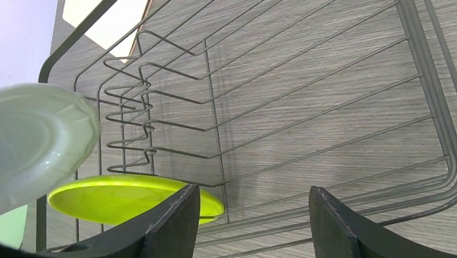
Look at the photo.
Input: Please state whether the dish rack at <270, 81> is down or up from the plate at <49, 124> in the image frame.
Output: up
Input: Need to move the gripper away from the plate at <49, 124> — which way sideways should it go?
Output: right
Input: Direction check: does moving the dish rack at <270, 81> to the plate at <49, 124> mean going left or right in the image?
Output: left
